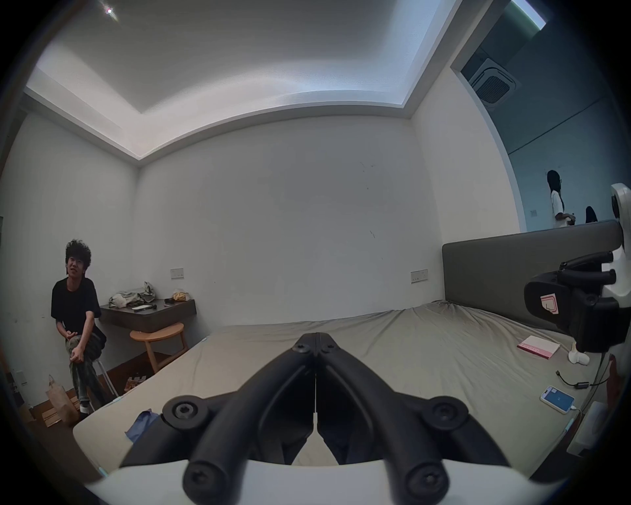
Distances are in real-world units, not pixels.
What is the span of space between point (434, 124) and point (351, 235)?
4.228 ft

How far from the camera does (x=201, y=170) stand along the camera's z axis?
149.4 cm

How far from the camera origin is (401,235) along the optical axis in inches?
57.24

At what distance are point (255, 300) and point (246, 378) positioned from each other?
807mm

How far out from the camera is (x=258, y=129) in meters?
1.50

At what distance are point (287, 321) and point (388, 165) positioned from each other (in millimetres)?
1606

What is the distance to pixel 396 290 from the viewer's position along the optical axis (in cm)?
143.8

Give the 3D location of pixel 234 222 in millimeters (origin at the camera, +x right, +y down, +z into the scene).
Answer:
(-689, -264, 1471)

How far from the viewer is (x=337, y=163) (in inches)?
58.26

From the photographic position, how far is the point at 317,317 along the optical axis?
1.44m

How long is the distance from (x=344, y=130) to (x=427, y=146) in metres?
0.81

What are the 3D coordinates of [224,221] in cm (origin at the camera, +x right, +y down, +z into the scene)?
(-78.0, -27.7, 147.3)

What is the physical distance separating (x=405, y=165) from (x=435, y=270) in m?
0.99

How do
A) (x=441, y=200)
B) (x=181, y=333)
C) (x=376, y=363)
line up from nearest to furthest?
(x=376, y=363) < (x=181, y=333) < (x=441, y=200)

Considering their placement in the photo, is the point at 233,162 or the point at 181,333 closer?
the point at 181,333

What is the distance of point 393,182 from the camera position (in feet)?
4.83

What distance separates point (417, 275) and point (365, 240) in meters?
0.55

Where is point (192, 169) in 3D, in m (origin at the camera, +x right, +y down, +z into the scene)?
(-1.243, -0.850, 1.496)

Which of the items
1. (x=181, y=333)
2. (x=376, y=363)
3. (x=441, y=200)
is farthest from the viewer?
(x=441, y=200)

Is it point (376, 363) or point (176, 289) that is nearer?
point (376, 363)

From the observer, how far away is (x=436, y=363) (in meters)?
0.60

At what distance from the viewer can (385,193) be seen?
146.8 cm

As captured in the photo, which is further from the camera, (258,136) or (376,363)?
(258,136)
